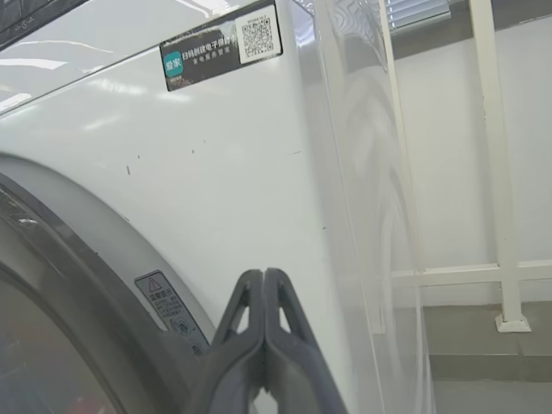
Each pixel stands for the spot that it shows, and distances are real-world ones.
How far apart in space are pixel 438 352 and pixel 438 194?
345mm

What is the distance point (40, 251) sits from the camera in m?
0.194

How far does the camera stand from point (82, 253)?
19.7 cm

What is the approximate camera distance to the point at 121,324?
18.9 cm

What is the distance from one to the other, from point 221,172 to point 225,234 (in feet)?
0.100

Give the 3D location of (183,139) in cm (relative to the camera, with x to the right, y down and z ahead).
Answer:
(-4.6, -3.3, 19.7)

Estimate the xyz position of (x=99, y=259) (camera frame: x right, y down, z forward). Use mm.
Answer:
(-93, 27, 203)

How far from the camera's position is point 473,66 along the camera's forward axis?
33.33 inches

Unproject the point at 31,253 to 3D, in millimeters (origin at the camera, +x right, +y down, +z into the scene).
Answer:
(-125, 24, 196)

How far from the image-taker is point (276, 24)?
0.175 metres

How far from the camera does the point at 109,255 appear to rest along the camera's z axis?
217mm

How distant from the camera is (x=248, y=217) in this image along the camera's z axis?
0.622 feet

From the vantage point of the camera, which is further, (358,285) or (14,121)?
(14,121)

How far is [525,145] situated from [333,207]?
2.676 ft

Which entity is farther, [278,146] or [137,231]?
[137,231]

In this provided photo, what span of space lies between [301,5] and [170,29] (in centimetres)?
6.4

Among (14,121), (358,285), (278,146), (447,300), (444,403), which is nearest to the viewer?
(278,146)

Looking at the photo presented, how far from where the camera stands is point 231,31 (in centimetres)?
18.2

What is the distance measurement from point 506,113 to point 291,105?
32.77 inches

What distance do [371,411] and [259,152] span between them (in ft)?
0.480

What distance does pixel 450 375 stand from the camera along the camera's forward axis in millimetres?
851

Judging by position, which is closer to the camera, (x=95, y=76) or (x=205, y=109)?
(x=205, y=109)

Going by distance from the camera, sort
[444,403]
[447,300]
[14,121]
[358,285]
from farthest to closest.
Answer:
[447,300] → [444,403] → [14,121] → [358,285]
